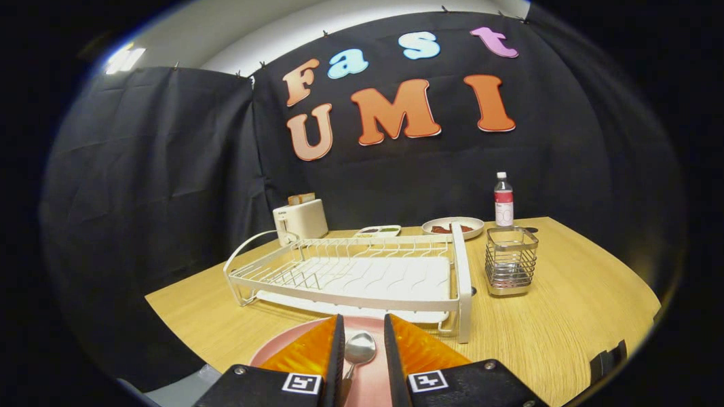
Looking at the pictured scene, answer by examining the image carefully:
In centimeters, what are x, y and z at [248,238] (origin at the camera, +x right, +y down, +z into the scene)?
(-60.8, 20.1, 106.9)

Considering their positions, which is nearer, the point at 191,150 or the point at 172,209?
the point at 172,209

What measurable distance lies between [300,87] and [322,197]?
70.8 centimetres

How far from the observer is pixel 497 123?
2.231ft

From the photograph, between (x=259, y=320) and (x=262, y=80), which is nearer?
(x=259, y=320)

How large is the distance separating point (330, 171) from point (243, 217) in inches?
21.90

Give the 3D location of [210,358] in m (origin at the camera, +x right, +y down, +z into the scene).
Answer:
(-0.206, 0.228, 0.168)

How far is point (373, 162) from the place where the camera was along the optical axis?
0.91 metres

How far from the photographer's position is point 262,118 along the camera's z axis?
1154 mm

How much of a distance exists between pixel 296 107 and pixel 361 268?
101.1cm

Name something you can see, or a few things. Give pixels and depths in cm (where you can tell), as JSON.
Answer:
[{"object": "wire basket", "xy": [511, 259]}, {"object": "pale ceiling", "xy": [299, 7]}, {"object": "empty white wire dish rack", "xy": [353, 275]}, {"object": "round pink plate", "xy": [367, 393]}, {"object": "toaster", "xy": [300, 219], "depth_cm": 69.0}, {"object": "pale wooden table", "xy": [564, 312]}]

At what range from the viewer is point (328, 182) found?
3.342ft

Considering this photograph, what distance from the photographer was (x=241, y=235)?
1059 mm

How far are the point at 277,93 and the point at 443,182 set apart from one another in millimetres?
1071

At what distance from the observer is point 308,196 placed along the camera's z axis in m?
0.80

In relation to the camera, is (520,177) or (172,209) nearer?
(520,177)

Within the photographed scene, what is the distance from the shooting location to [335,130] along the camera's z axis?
0.97 m

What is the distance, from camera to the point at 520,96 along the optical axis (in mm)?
609
